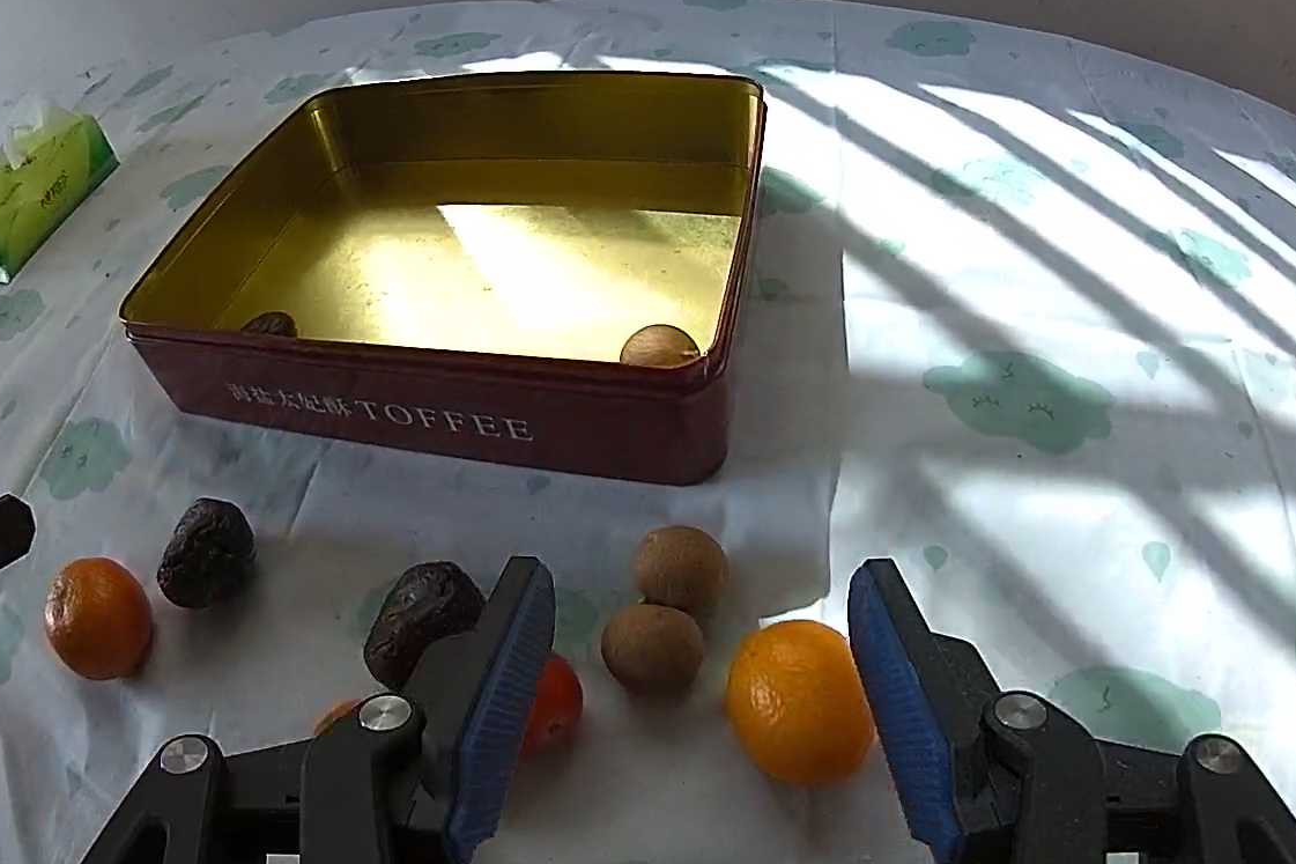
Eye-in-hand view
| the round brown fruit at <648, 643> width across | 2.5 cm. |
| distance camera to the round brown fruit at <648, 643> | 16.5 cm. |
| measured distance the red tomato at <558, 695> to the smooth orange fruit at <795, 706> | 5.5 cm. |
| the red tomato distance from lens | 15.4 cm. |
